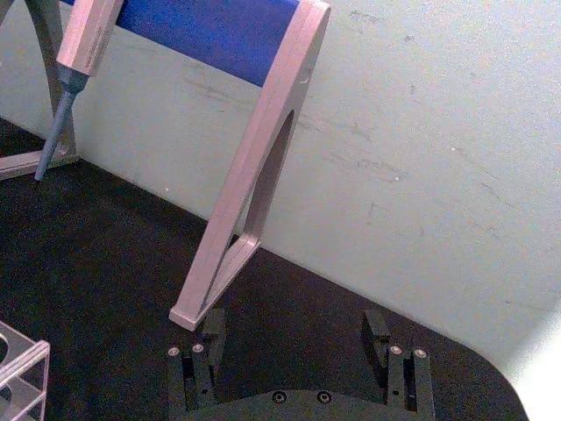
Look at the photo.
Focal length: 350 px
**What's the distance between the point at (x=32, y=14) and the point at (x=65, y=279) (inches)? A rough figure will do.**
Roughly 11 inches in a straight line.

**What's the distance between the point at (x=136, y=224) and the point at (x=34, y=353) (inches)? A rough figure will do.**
Roughly 10 inches in a straight line.

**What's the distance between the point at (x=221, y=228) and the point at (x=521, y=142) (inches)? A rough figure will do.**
Roughly 12 inches in a straight line.

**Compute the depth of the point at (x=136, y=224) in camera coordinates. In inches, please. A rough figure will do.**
The point at (x=136, y=224) sits about 16 inches away.

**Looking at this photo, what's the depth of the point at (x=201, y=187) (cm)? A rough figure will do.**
It's about 46 centimeters away.

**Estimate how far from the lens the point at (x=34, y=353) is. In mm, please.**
Close to 158 millimeters.

